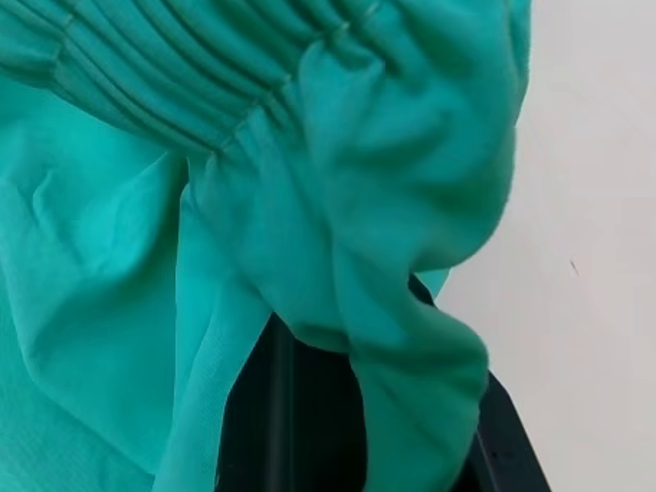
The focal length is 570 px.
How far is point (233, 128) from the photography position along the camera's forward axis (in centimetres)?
6.7

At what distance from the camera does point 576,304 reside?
210 millimetres

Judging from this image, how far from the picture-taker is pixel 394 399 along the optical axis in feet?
0.203

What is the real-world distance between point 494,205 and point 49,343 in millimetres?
71

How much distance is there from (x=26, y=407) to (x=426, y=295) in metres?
0.067

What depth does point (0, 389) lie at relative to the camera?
0.089m

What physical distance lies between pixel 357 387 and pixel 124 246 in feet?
0.166

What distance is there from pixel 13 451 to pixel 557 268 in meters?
0.182

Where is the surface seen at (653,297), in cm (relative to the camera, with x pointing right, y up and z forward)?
(12.4, -1.9, 22.5)

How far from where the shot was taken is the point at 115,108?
0.068 m

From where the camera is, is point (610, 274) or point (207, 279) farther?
point (610, 274)

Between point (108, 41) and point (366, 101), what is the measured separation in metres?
0.031

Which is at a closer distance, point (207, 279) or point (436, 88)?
point (436, 88)

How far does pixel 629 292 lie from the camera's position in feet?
0.723

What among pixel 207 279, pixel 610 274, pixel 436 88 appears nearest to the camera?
pixel 436 88

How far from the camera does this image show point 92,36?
0.207 ft

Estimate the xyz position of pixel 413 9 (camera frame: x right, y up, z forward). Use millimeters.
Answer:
(9, 24, 58)

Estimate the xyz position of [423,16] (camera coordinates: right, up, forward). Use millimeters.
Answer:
(10, 23, 58)

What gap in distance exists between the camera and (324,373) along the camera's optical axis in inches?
2.54

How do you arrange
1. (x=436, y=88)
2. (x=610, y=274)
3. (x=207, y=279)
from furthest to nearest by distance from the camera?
(x=610, y=274) > (x=207, y=279) > (x=436, y=88)

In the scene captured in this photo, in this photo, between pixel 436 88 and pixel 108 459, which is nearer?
pixel 436 88

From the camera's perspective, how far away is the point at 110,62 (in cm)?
6.4

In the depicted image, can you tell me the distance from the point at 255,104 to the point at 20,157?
5.9 centimetres
